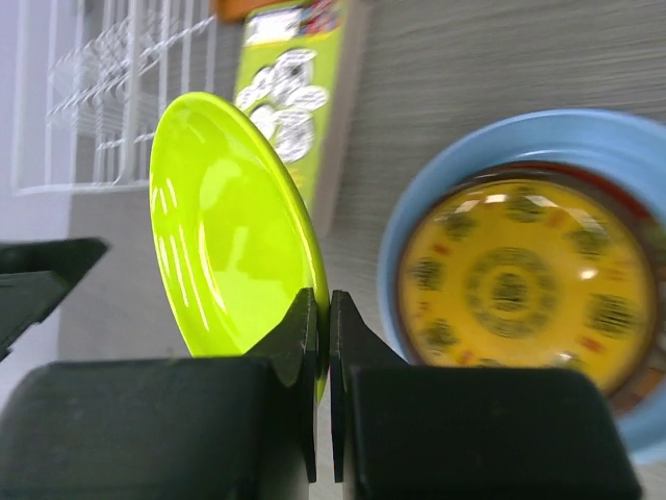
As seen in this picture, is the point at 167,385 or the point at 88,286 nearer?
the point at 167,385

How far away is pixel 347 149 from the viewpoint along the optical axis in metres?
0.343

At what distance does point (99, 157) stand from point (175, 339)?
331 mm

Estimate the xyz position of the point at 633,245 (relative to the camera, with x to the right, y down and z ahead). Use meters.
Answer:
(0.151, -0.002, 0.204)

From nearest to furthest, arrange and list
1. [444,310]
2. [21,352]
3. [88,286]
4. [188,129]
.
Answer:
[188,129] < [444,310] < [88,286] < [21,352]

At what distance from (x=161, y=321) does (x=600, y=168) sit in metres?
0.484

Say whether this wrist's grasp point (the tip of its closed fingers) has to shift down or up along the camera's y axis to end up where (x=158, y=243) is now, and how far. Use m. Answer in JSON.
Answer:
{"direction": "up", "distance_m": 0.021}

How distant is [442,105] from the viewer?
0.293 meters

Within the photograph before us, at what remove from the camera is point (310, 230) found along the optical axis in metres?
0.128

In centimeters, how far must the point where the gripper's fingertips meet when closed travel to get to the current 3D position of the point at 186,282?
11.1

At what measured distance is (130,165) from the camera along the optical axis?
0.565 metres

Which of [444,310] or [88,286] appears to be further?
[88,286]

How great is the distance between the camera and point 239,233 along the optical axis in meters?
0.204

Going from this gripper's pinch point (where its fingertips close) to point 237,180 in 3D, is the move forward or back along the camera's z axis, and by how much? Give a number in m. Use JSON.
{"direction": "forward", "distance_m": 0.045}

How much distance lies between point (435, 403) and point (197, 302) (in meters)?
0.211

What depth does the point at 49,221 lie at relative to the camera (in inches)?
27.51

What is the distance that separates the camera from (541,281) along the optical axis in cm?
23.5

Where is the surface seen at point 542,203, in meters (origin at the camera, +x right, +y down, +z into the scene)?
(0.119, -0.026, 0.231)

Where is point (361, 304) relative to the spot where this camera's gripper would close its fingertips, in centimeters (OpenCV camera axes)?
(2.5, 2.7, 18.2)

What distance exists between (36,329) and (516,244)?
0.810 metres

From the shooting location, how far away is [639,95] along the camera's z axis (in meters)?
0.223

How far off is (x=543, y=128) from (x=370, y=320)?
181mm

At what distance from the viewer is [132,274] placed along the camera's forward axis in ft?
1.837

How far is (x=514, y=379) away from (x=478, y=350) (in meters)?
0.242

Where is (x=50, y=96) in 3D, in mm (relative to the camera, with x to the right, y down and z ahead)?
(-472, -254, 669)

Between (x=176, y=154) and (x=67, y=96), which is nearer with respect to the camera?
(x=176, y=154)

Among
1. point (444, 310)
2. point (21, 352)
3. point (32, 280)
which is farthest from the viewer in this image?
point (21, 352)
